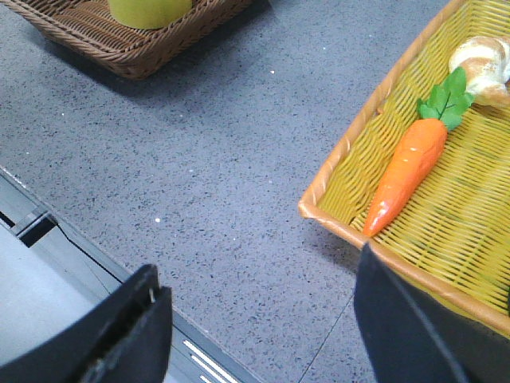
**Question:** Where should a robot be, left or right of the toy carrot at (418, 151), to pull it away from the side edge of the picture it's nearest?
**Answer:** Left.

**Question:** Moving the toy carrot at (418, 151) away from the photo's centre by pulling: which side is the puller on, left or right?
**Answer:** Right.

